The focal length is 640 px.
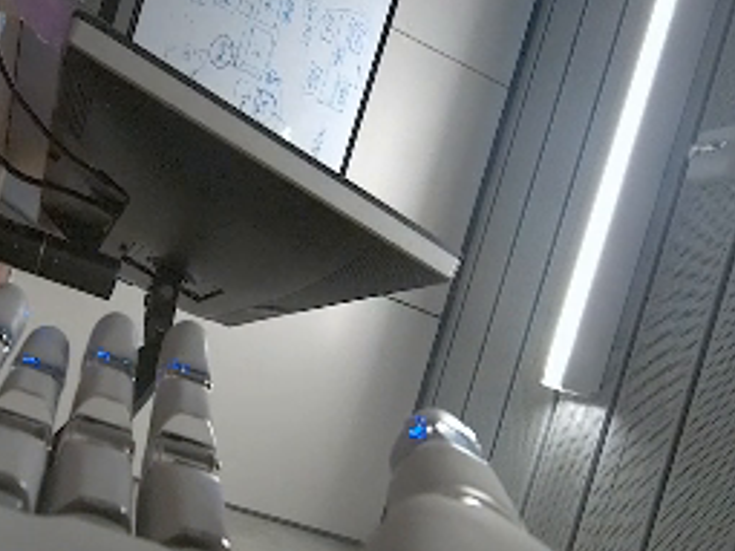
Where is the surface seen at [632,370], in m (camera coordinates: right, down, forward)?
(0.666, 0.247, 1.875)

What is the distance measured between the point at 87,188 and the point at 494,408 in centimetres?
184.6

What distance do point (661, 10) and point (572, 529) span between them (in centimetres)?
133.8

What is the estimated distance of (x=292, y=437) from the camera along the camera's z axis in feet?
7.835

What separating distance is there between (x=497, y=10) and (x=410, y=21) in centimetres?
37.6

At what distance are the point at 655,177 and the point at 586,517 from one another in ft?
2.892

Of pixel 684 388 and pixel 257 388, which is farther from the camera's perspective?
pixel 257 388

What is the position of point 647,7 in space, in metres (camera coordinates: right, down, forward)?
(0.816, -0.745, 2.360)

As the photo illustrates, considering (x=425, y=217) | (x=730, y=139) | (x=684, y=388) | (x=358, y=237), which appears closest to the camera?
(x=358, y=237)

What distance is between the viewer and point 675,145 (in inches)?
80.21

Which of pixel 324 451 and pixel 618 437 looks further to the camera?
pixel 324 451

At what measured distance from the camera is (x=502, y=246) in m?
2.539

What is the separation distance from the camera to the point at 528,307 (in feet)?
7.539

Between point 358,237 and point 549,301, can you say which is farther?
point 549,301

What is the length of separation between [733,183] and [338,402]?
1325 millimetres

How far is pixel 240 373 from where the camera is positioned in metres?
2.304

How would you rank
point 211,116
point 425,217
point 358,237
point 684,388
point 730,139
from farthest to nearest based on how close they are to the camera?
point 425,217, point 730,139, point 684,388, point 358,237, point 211,116

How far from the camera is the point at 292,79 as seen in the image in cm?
210.1

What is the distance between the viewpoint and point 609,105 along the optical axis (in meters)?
2.349

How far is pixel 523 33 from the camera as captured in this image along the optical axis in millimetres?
2893

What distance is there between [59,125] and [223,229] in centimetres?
17.3

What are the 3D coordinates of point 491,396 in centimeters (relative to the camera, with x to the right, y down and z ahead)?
(39.4, 39.1, 228.9)

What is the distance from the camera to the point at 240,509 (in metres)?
2.293
